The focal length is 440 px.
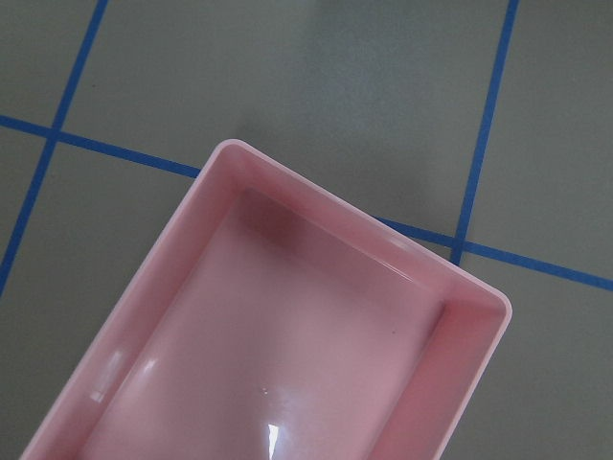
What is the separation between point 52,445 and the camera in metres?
0.322

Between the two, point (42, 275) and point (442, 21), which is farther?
point (442, 21)

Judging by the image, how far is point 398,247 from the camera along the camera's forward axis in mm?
344

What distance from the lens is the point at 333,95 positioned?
0.439 meters

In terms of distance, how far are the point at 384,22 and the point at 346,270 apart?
0.255 meters

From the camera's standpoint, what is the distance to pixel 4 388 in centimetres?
39.8

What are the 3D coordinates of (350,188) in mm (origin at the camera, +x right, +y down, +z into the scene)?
(41, -39, 427)

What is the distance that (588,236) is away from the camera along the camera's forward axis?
427 mm

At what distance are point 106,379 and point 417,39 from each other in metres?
0.425

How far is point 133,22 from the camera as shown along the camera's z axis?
1.456 feet

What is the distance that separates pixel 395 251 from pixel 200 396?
215 mm

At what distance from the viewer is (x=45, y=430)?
30.2cm

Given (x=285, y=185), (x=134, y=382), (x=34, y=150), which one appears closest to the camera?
(x=285, y=185)

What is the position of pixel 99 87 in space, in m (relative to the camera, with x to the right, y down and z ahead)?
(-0.205, -0.138, 0.435)

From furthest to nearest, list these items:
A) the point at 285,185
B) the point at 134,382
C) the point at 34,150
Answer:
the point at 34,150
the point at 134,382
the point at 285,185

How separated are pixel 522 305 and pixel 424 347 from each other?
103 millimetres

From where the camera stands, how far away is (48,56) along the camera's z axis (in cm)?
43.8

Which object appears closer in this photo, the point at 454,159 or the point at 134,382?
the point at 134,382

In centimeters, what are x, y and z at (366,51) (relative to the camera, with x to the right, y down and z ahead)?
(5.9, -17.8, 44.6)

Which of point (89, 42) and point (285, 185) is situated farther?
point (89, 42)

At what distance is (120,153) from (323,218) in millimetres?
208

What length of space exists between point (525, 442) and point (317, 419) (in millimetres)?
191

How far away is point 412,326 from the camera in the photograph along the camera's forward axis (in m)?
0.407
